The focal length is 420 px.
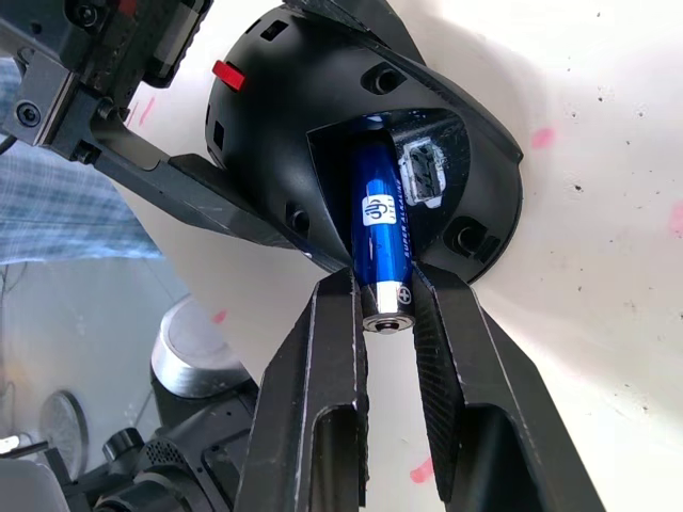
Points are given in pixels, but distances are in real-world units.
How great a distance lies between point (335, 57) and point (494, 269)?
7.1cm

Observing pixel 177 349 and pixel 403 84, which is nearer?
pixel 403 84

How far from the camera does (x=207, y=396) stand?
1.119 ft

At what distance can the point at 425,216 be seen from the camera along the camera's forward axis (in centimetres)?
10.7

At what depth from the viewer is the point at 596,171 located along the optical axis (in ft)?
0.328

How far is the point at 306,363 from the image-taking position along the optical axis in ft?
0.213

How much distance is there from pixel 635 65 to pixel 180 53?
12.6 cm

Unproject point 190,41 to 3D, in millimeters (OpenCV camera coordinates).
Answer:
(-48, -67, 130)

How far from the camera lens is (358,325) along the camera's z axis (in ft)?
0.240

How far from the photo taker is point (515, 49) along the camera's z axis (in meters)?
0.111

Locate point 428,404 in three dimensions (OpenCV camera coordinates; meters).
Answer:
(0.015, 0.027, 0.075)

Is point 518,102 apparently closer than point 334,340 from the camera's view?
No

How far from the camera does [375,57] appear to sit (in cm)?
10.8

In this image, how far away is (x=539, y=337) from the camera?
0.346ft

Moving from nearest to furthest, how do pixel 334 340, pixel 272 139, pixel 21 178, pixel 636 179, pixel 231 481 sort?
pixel 334 340 → pixel 636 179 → pixel 272 139 → pixel 231 481 → pixel 21 178

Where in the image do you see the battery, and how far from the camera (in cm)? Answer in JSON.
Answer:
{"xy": [379, 229], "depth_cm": 10.2}

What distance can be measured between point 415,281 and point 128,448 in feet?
1.773

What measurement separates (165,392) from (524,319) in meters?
0.327
